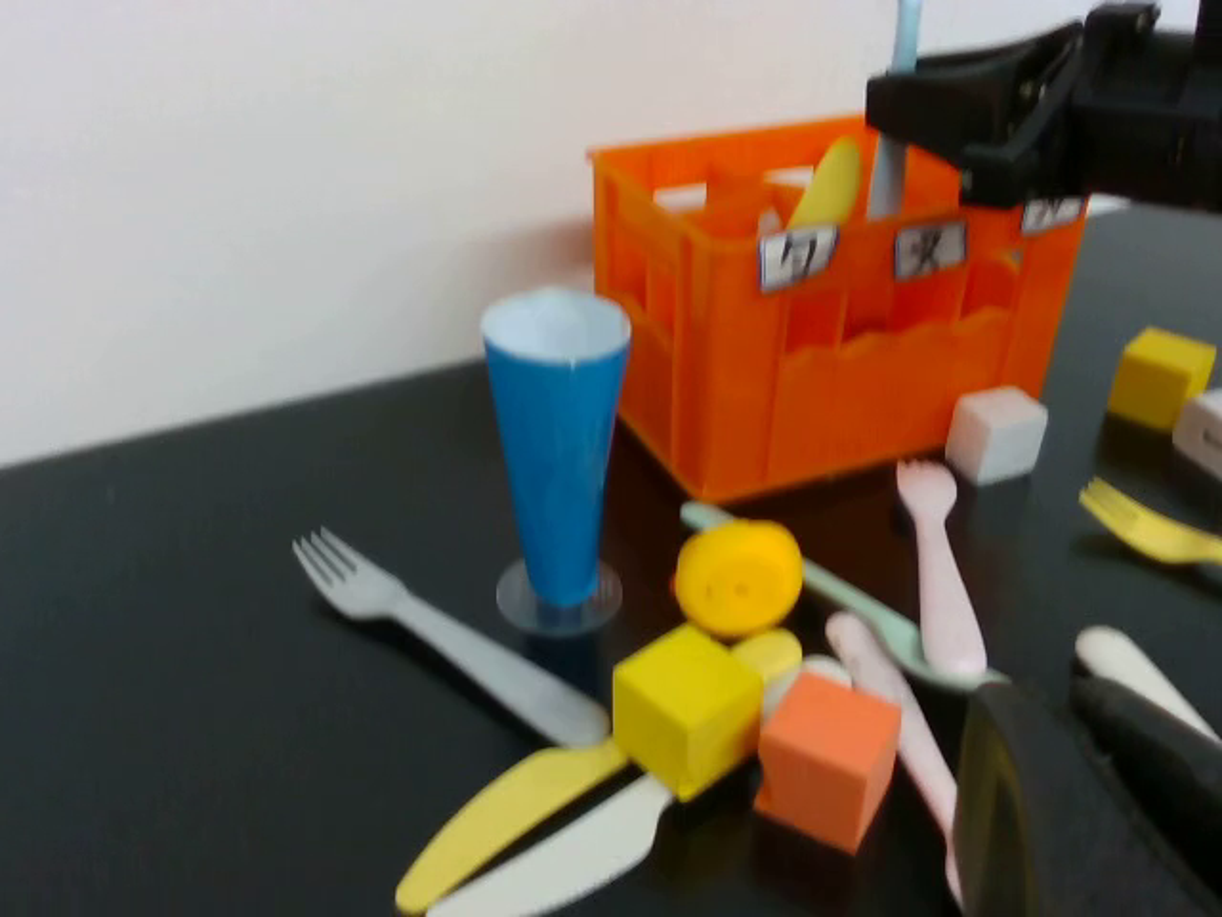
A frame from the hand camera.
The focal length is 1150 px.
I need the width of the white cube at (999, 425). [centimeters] ~4.2 centimeters
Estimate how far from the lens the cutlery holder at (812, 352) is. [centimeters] ~51.0 centimeters
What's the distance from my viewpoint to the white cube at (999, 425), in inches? ~21.1 inches
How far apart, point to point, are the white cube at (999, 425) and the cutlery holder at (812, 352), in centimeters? ~9.9 centimeters
